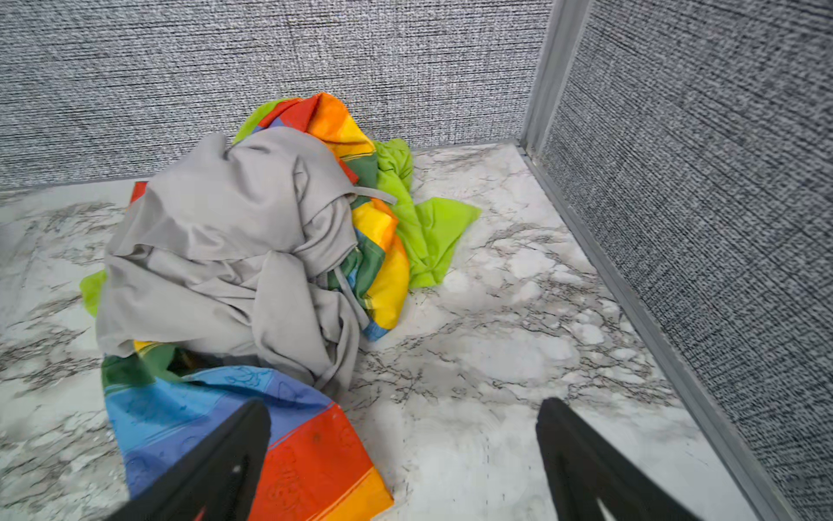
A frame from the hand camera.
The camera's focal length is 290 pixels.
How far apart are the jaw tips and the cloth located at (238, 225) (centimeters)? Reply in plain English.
The separation between the fingertips and the cloth located at (238, 225) measures 22.0 centimeters.

